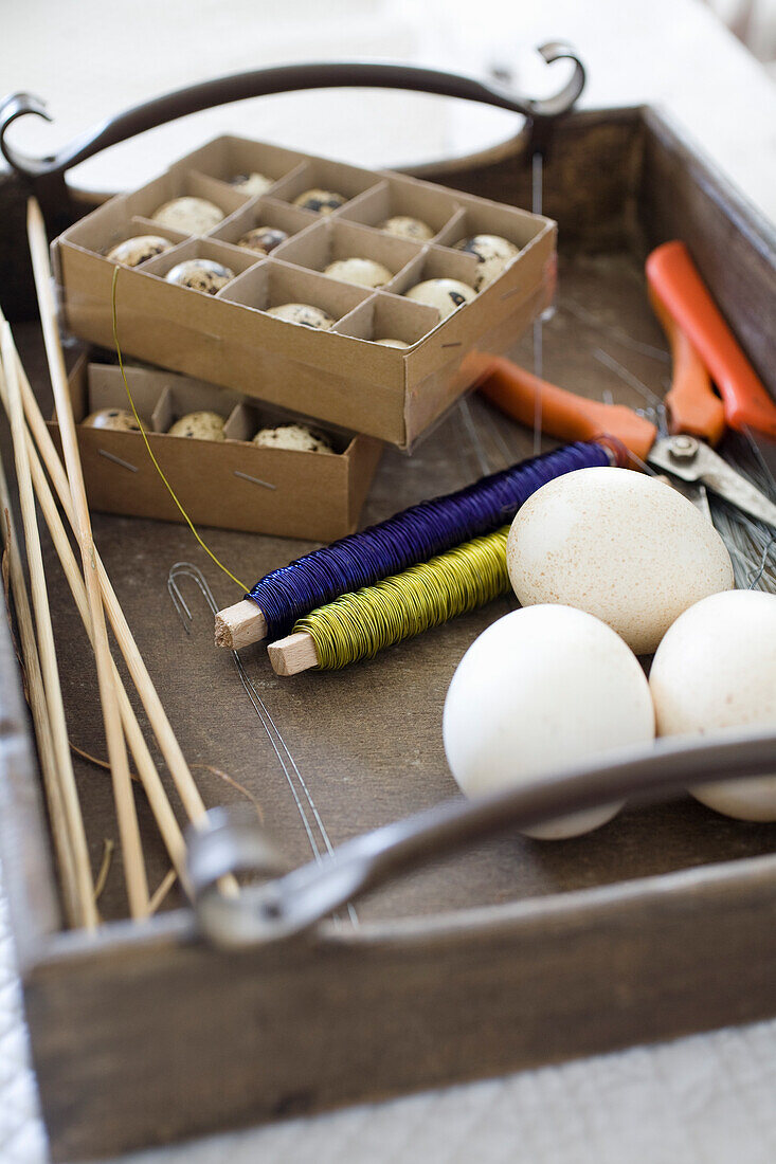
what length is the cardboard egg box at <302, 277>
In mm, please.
about 143 mm
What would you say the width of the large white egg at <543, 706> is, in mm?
about 49 mm
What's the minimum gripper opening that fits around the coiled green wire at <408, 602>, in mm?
about 16 mm
